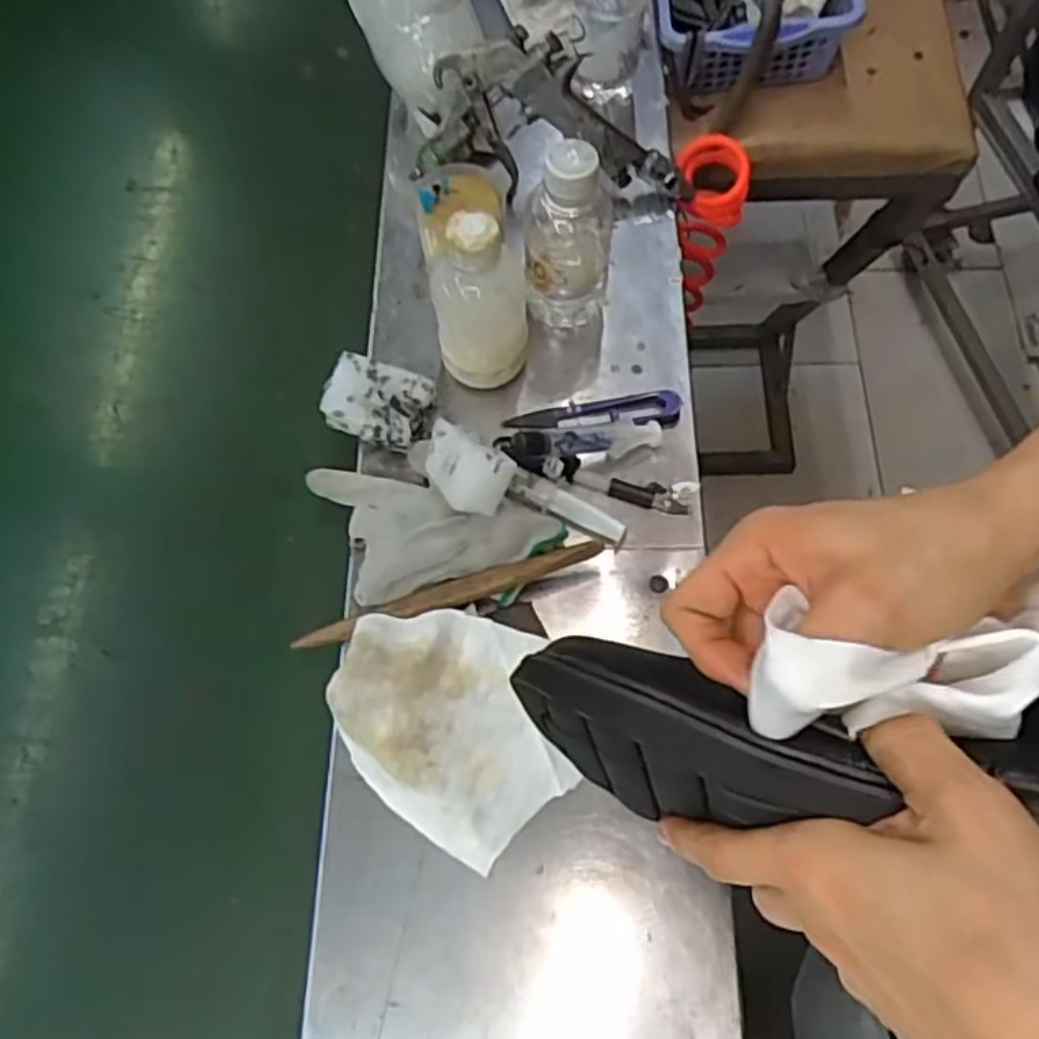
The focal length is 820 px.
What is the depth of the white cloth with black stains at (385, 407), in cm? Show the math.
Opposite edges: (324, 385), (429, 420)
Actual span ≈ 7.4 cm
Span in pixels = √((429 - 324)² + (420 - 385)²) = 111 px
Depth = focal length · actual span / span in pixels = 820 · 7.4 / 111 = 54.7 cm
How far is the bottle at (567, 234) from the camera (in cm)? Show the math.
Opposite edges: (567, 138), (567, 329)
Actual span ≈ 12.5 cm
Span in pixels = 329 - 138 = 191 px
Depth = focal length · actual span / span in pixels = 820 · 12.5 / 191 = 53.7 cm
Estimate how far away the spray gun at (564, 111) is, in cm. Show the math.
Opposite edges: (420, 147), (679, 196)
Actual span ≈ 20.4 cm
Span in pixels = √((679 - 420)² + (196 - 147)²) = 264 px
Depth = focal length · actual span / span in pixels = 820 · 20.4 / 264 = 63.4 cm
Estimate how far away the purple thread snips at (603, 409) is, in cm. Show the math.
Opposite edges: (504, 421), (679, 418)
Actual span ≈ 12.0 cm
Span in pixels = √((679 - 504)² + (421 - 418)²) = 175 px
Depth = focal length · actual span / span in pixels = 820 · 12.0 / 175 = 56.2 cm
